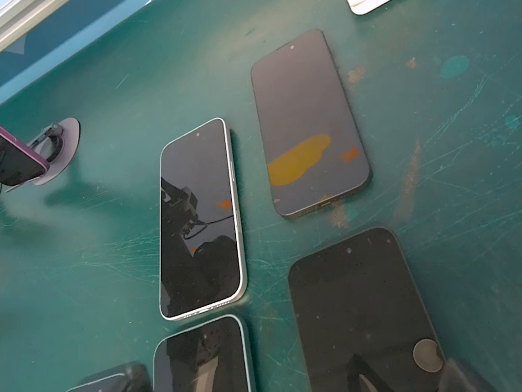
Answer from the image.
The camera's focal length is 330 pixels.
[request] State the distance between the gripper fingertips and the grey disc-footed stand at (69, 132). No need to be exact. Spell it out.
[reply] forty-three centimetres
